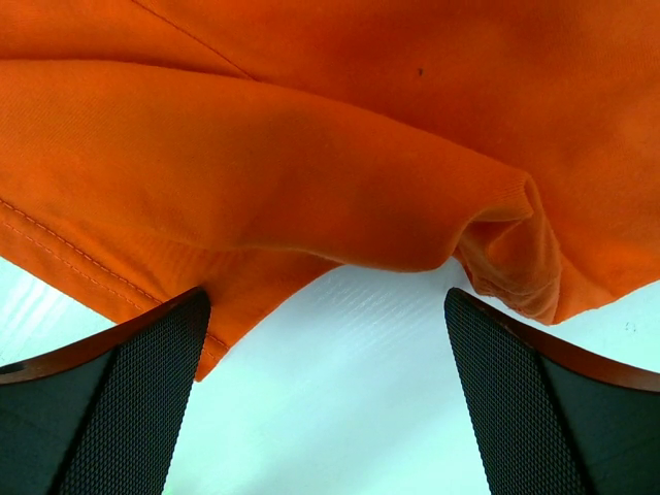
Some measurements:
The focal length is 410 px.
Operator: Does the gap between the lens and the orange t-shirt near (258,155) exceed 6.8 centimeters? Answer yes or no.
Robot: yes
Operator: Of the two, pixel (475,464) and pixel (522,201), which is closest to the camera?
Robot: pixel (522,201)
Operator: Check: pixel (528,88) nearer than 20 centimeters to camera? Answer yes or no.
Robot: yes
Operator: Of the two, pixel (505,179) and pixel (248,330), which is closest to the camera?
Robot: pixel (505,179)
